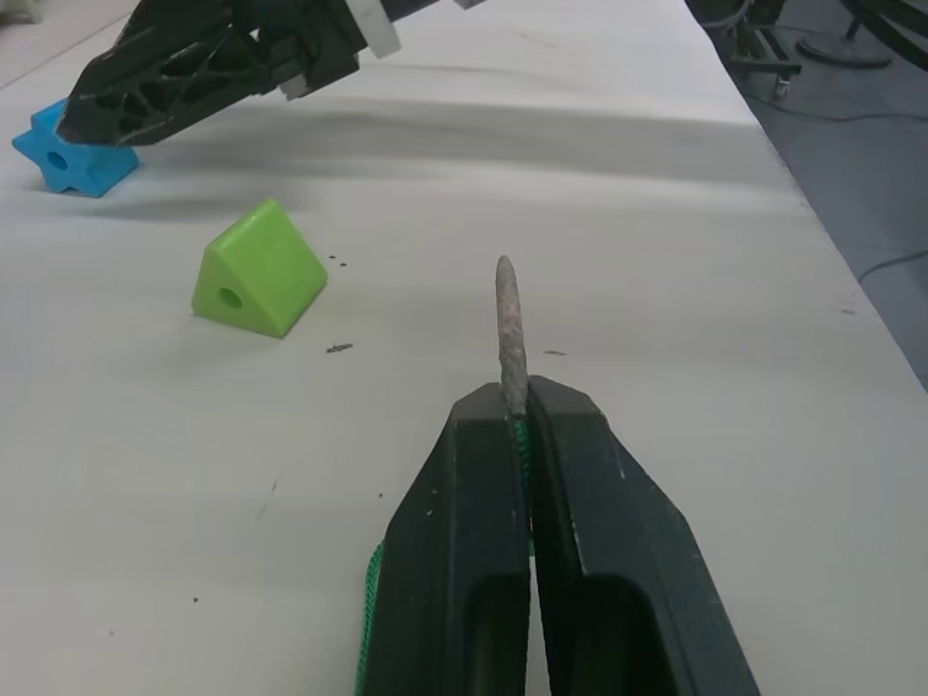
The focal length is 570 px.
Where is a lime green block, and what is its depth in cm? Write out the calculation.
Position in the image: (263, 274)
Edges: (209, 318), (305, 243)
Apparent size = √((305 − 209)² + (318 − 243)²) = 122 px
Real size ≈ 3.6 cm
Distance = focal length × real size / apparent size = 570 × 3.6 / 122 = 16.8 cm
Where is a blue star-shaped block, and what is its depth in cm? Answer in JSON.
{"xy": [89, 170], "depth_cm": 21.1}
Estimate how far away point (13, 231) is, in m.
0.205
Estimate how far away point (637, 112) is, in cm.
28.4
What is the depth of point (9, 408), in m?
0.149
